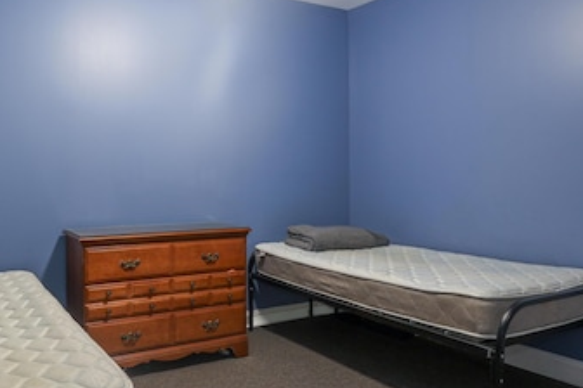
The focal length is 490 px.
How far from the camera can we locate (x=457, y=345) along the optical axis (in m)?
2.40

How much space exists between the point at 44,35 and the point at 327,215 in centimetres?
262

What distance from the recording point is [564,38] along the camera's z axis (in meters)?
3.04

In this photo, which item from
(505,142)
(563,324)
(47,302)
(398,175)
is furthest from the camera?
(398,175)

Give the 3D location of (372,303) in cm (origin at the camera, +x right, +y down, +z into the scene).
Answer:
(41, 59, 276)

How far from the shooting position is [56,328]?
1.65 meters

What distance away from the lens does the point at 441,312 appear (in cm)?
243

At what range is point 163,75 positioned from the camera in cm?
339

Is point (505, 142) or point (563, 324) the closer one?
point (563, 324)

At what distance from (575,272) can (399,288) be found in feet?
3.04

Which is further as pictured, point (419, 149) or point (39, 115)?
point (419, 149)

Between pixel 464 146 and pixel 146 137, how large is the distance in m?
2.21

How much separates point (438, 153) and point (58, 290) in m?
2.83

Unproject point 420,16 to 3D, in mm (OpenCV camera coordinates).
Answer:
(936, -1339, 3801)

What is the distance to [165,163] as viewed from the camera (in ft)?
11.3

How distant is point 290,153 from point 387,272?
1590 mm

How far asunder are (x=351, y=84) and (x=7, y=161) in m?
2.88

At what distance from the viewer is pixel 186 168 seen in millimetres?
3540

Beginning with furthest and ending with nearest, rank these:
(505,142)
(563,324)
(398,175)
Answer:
(398,175) > (505,142) > (563,324)

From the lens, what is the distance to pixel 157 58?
3361mm

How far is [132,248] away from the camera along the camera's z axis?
2.77 m

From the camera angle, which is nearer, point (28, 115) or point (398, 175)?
point (28, 115)

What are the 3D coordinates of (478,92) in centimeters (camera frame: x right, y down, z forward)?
(121, -69, 347)
